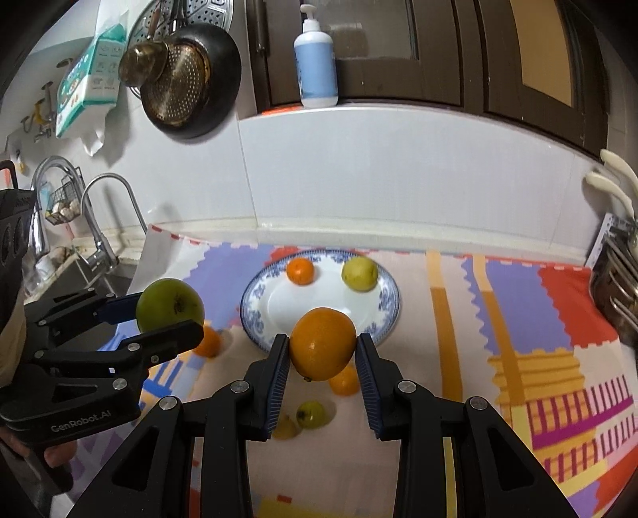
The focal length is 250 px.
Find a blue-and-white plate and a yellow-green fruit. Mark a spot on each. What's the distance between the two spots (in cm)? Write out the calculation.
Blue-and-white plate: pixel (273, 303), depth ≈ 33.7 cm
Yellow-green fruit: pixel (359, 274), depth ≈ 31.9 cm
Offset across the image ≈ 12.4 cm
Depth offset = 33.7 - 31.9 = 1.8 cm
Total distance = sqrt(offset across the image^2 + depth offset^2) = sqrt(12.4^2 + 1.8^2) = 12.5 cm
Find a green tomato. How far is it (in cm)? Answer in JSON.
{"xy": [311, 412], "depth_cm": 19.2}
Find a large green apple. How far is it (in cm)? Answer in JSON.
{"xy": [169, 301], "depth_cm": 12.4}
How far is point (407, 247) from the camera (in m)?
0.390
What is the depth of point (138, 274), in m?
0.383
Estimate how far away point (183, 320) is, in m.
0.127
